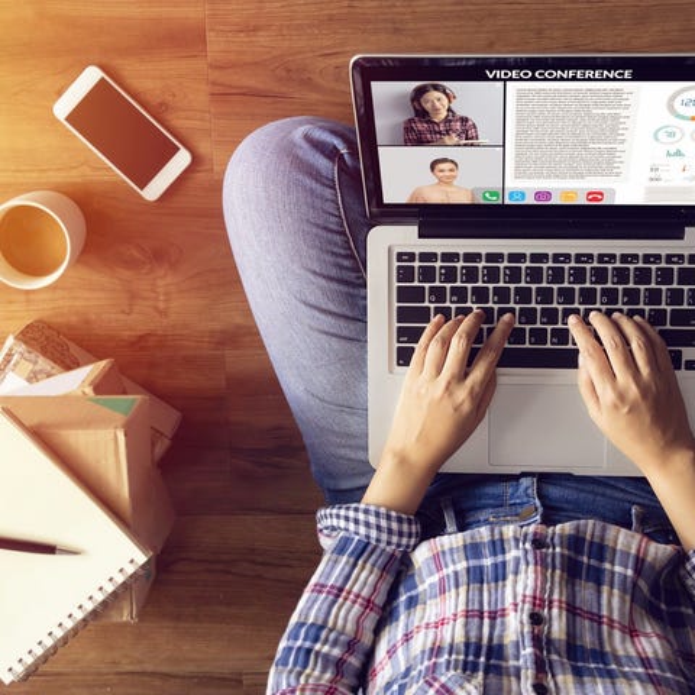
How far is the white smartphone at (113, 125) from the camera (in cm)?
114.3
